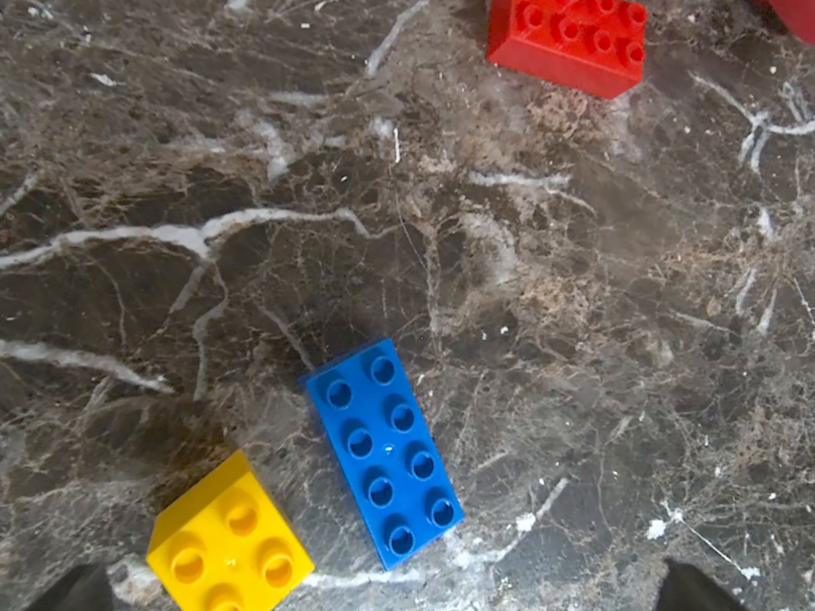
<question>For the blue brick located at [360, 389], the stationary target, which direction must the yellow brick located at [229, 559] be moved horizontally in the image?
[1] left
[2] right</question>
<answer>[2]</answer>
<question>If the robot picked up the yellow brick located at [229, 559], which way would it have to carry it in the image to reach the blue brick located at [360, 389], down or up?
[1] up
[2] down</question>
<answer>[1]</answer>
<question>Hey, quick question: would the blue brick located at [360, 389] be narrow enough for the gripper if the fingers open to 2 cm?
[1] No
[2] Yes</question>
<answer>[1]</answer>
